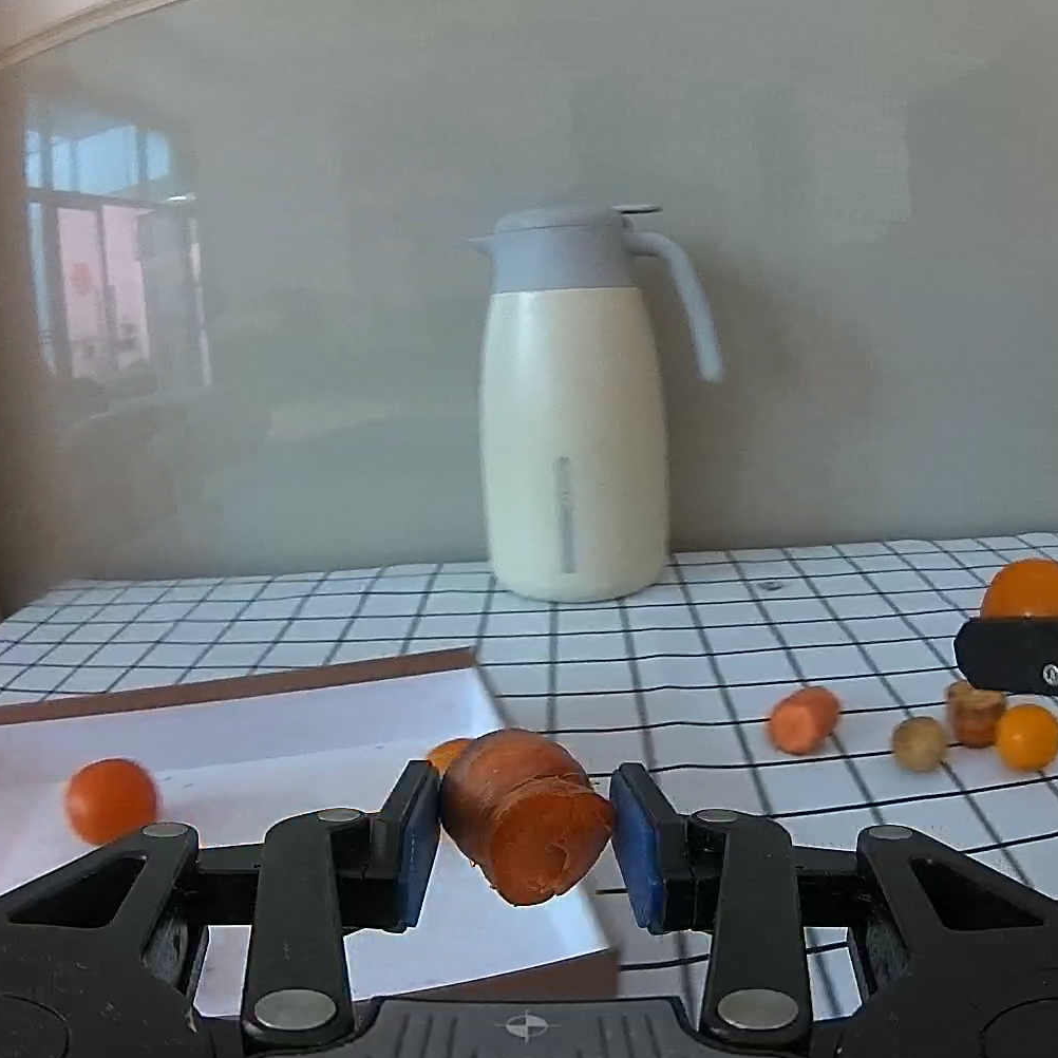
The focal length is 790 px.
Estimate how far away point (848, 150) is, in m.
0.536
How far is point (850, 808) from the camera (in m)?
0.313
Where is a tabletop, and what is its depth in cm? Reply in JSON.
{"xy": [740, 624], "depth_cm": 50.0}
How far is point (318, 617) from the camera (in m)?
0.553
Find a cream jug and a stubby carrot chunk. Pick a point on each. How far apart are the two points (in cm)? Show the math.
Cream jug: pixel (577, 413), depth ≈ 50.3 cm
Stubby carrot chunk: pixel (529, 819), depth ≈ 13.1 cm
Difference in the image plane ≈ 15.8 cm
Depth difference = 50.3 - 13.1 = 37.2 cm
Distance = sqrt(difference in the image plane^2 + depth difference^2) = sqrt(15.8^2 + 37.2^2) = 40.4 cm
